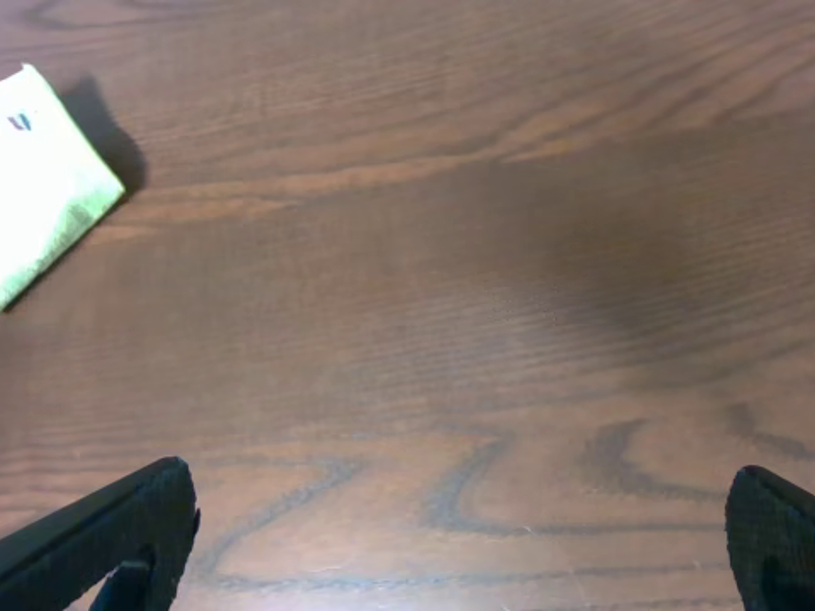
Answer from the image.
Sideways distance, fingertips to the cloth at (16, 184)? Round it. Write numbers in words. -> twelve inches left
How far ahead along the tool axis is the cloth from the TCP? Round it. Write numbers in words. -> twelve inches
